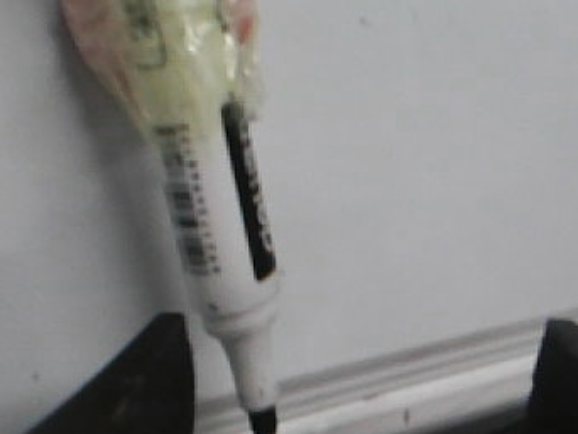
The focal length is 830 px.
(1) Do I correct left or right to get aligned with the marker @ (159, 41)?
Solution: The lateral correction needed for the marker @ (159, 41) is to the left.
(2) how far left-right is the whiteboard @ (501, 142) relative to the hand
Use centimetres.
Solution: For the fingers to line up with the whiteboard @ (501, 142), the hand should shift 3.1 centimetres to the right.
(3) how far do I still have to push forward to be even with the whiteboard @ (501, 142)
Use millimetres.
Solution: Moving straight along its axis, the tool tip reaches the level of the whiteboard @ (501, 142) after 78 millimetres.
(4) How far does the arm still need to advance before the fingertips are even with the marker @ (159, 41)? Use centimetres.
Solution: To be level with the marker @ (159, 41), the gripper must still advance 1.6 centimetres.
